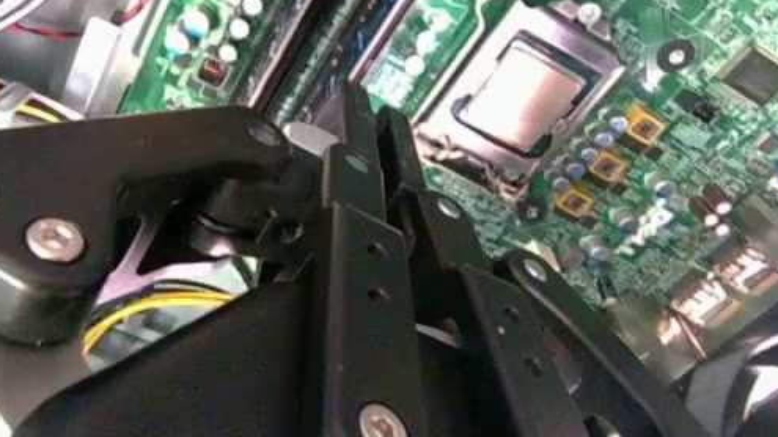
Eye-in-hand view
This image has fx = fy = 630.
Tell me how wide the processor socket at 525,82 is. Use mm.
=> About 65 millimeters, judging by the image.
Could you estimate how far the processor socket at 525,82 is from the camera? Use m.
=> Looks like 0.207 meters.
